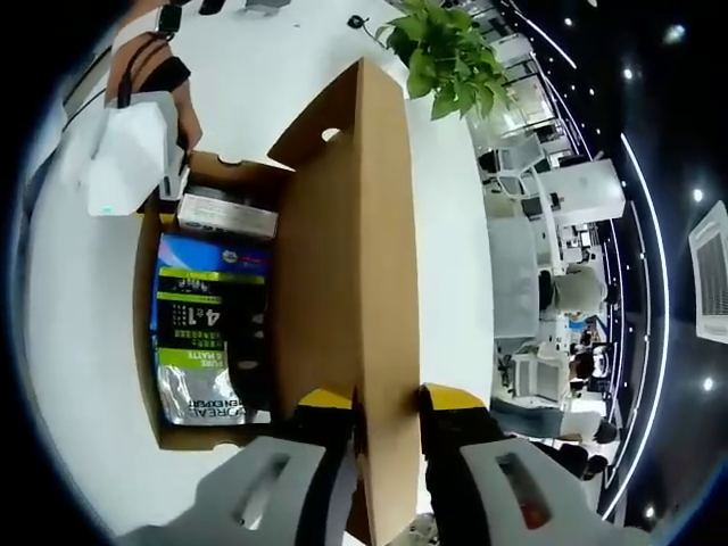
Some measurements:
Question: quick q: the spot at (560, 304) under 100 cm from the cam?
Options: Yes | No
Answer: No

